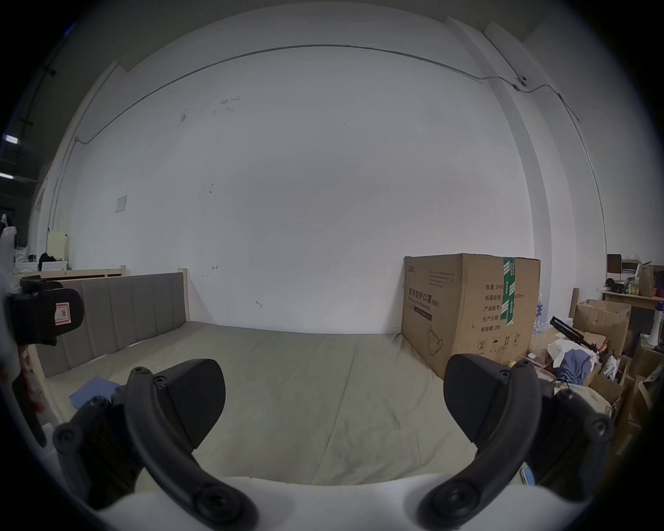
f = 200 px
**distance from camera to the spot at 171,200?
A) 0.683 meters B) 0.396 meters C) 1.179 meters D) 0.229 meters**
C

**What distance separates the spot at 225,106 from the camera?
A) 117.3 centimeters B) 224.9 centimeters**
A

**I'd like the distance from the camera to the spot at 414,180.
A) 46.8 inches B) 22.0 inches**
A

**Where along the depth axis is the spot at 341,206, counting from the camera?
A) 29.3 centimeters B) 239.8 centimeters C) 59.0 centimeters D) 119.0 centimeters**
D

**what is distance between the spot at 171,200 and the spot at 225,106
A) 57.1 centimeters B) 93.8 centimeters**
B

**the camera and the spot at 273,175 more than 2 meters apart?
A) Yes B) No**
B

